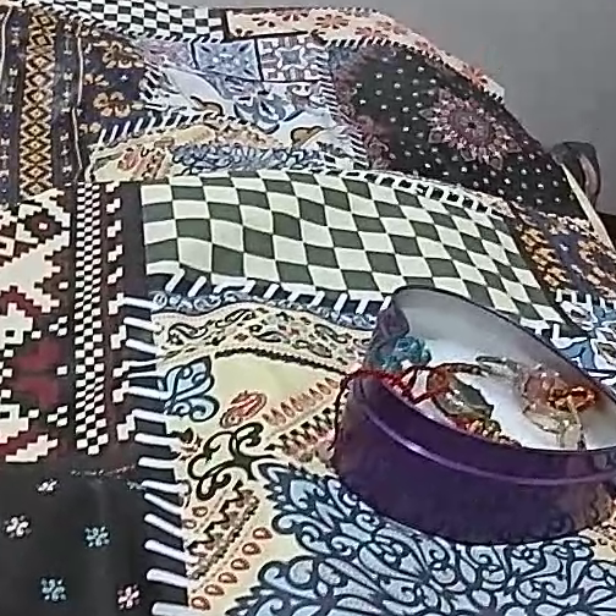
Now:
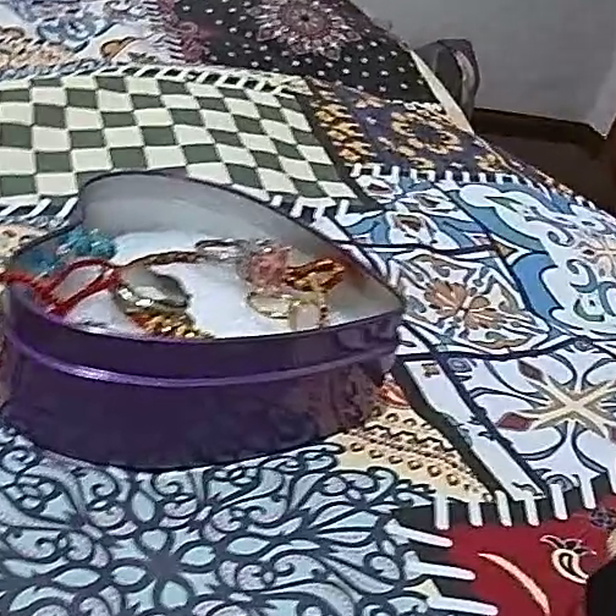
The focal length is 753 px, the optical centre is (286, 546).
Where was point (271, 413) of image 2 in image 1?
[549, 510]
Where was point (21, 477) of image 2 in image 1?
[375, 536]
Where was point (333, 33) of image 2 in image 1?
[496, 142]
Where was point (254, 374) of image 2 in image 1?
[543, 478]
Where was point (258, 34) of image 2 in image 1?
[430, 136]
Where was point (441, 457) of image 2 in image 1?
out of view
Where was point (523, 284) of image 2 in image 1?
out of view
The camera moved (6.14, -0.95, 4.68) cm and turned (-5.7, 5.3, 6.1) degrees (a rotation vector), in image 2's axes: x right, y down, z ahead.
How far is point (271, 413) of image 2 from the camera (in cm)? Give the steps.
Same point in image 1: (549, 510)
Lens distortion: too large to triangulate
Estimated depth ≈ 17.4 cm
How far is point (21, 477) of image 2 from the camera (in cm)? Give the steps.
Same point in image 1: (375, 536)
Lens distortion: too large to triangulate
Estimated depth ≈ 15.7 cm
